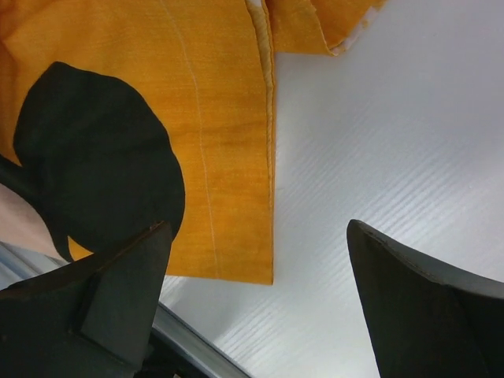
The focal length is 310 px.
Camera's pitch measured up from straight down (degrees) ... 24
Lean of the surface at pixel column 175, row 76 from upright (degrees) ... 78
